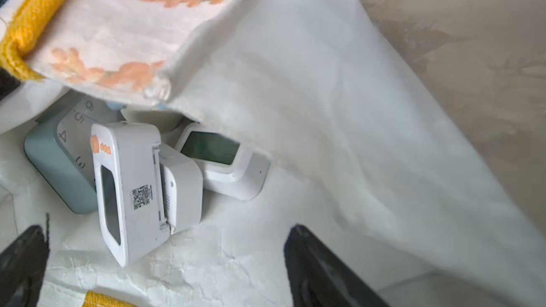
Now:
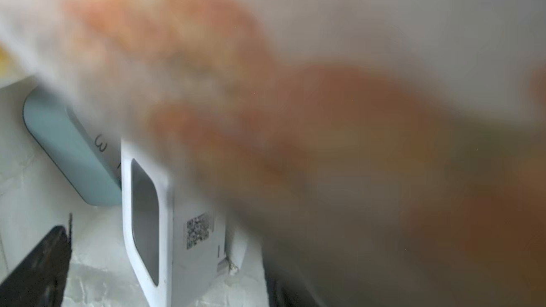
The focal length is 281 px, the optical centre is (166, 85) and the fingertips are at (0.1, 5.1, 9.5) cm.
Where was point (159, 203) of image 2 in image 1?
[115, 182]
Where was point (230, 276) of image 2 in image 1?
[172, 236]
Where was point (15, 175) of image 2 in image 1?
[24, 185]
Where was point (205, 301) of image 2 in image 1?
[157, 257]
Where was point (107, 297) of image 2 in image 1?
[89, 263]
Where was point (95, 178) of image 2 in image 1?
[77, 186]
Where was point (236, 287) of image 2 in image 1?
[178, 246]
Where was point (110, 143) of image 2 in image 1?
[87, 162]
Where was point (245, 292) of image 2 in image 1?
[184, 247]
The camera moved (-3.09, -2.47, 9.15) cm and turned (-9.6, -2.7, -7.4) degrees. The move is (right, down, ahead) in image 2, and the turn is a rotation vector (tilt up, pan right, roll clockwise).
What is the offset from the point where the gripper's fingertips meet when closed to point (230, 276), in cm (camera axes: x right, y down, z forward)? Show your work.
Same point in image 1: (172, 236)
Lens distortion: small
With the camera's turn undone = (172, 236) rotated by (9.6, 2.7, 7.4) degrees = (169, 180)
Shift in y = 180 - 276 = -96 px
Pixels from centre = 180 - 85 = 95 px
Depth = (focal length * move down - pixels from centre * move ahead) / shift = (281 * (-2.47) - 95 * 9.15) / (-96) = (-694.07 - 869.25) / (-96) = -1563.32 / (-96) = 16.3 cm
Right of the camera ≈ 3.7 cm
Down from the camera ≈ 10.4 cm
From the fingertips = (right, down, depth) - fingertips = (3.7, 10.4, 16.3) - (0.1, 5.1, 9.5) = (3.6, 5.3, 6.8) cm
Between the fingers? no
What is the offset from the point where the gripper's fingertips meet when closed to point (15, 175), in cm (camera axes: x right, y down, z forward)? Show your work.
Same point in image 1: (24, 185)
Lens distortion: small
With the camera's turn undone = (24, 185) rotated by (9.6, 2.7, 7.4) degrees = (37, 116)
Shift in y = 116 - 175 = -59 px
Pixels from centre = 116 - 85 = 31 px
Depth = (focal length * move down - pixels from centre * move ahead) / shift = (281 * (-2.47) - 31 * 9.15) / (-59) = (-694.07 - 283.65) / (-59) = -977.72 / (-59) = 16.6 cm
Right of the camera ≈ -9.0 cm
Down from the camera ≈ 5.0 cm
From the fingertips = (right, down, depth) - fingertips = (-9.0, 5.0, 16.6) - (0.1, 5.1, 9.5) = (-9.1, -0.1, 7.1) cm
Between the fingers? no
